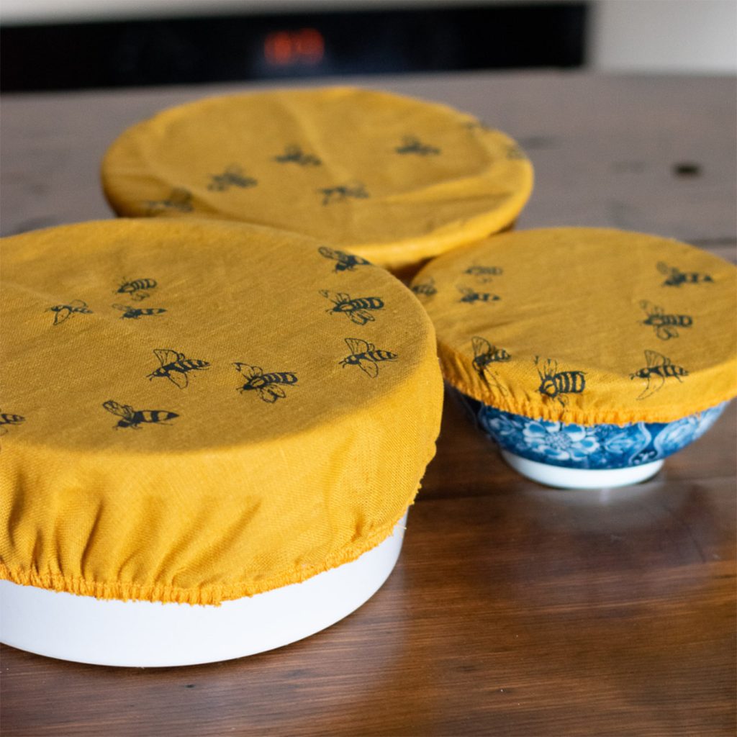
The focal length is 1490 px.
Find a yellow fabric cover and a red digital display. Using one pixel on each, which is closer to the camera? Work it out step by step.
Yellow fabric cover: at (327, 170), depth ≈ 80.0 cm
Red digital display: at (294, 47), depth ≈ 150.3 cm
Comparison: 80.0 < 150.3
Closer: yellow fabric cover
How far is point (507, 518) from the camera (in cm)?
68.6
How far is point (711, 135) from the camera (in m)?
1.079
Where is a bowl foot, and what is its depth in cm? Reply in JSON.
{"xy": [580, 473], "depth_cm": 69.5}
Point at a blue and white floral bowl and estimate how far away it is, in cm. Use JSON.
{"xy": [589, 446], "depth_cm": 66.5}
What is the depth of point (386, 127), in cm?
86.8
